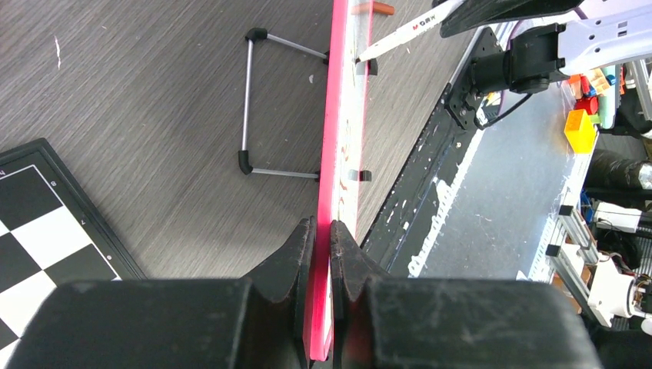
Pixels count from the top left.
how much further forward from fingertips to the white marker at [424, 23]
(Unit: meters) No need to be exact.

0.13m

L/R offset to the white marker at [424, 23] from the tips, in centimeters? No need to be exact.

6cm to the right

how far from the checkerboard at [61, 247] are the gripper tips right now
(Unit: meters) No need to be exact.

0.23m

